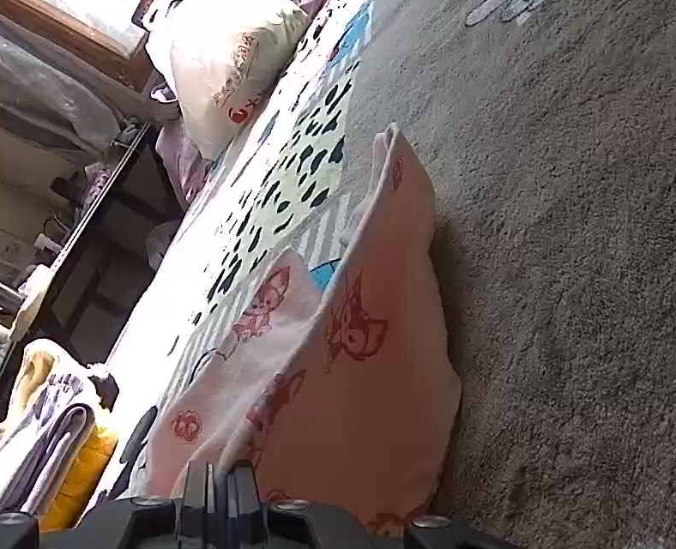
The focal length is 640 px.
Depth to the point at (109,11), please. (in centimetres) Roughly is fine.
About 194 cm.
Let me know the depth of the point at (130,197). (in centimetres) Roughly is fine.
About 238 cm.
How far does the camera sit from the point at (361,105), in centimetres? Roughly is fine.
About 52 cm.
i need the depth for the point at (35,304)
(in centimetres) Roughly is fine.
About 147 cm.
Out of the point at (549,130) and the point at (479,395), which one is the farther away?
The point at (549,130).
